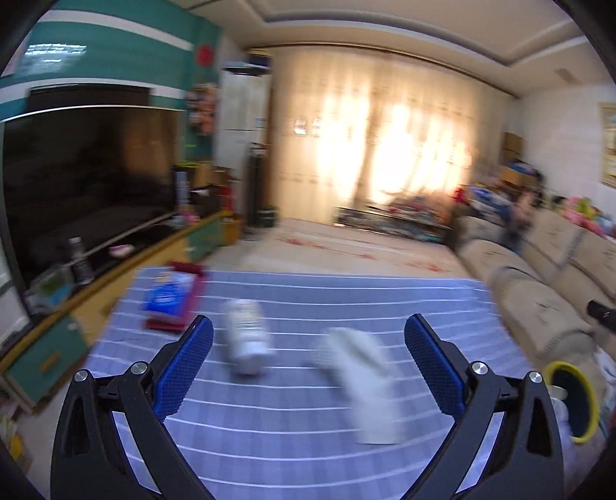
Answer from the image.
### Which has the larger depth value, the white bottle located at (246, 340) or the blue checked tablecloth located at (292, 442)? Tell me briefly.
Probably the white bottle.

### what is distance of the point at (442, 255) to the camera
I need it in m. Answer in a sentence.
That's 1.97 metres.

### Estimate the camera's range to the crumpled white tissue located at (362, 384). I need it in m. Tell me briefly.
0.21 metres, roughly.

### Range to the point at (217, 153)? I need it in m. Answer in a sentence.
It's 2.13 metres away.

### How far off is the blue checked tablecloth located at (292, 442) from the white bottle located at (246, 340)? I need it in m. Tell me briefly.
Looks like 0.11 metres.

### Tell me the distance from the camera to the point at (380, 131). I need it in m. Tell me briefly.
About 2.31 metres from the camera.

